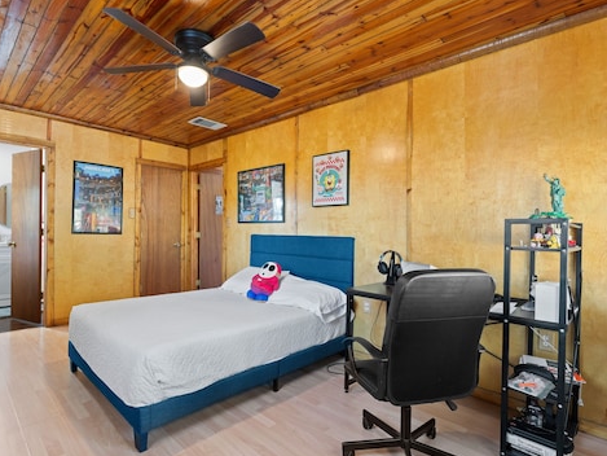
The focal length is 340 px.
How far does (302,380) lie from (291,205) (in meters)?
1.97

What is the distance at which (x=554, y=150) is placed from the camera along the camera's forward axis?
8.28ft

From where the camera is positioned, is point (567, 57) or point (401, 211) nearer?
point (567, 57)

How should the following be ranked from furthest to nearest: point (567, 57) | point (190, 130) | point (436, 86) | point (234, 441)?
point (190, 130)
point (436, 86)
point (567, 57)
point (234, 441)

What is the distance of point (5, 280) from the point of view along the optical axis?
5032mm

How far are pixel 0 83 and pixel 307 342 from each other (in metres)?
3.90

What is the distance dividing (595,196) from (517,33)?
1271mm

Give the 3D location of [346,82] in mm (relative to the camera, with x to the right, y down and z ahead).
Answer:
(398, -1414, 3370)

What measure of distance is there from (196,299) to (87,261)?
2247 mm

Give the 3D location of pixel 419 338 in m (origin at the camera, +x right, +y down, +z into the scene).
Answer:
(0.54, 0.53, 1.68)

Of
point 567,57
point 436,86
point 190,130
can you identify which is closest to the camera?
point 567,57

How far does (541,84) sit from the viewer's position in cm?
257

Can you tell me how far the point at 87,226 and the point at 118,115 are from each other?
5.10 ft

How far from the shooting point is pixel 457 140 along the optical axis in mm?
2918

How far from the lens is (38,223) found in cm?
417

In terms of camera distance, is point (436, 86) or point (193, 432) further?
point (436, 86)

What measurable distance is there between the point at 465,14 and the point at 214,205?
4.42 m

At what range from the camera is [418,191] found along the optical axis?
10.3 feet

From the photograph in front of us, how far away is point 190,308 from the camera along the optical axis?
2908 mm

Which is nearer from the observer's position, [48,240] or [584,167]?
[584,167]

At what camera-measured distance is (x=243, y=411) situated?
7.98 feet

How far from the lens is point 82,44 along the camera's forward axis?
251cm

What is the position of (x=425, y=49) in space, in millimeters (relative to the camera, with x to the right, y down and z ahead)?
(948, -1410, 2801)
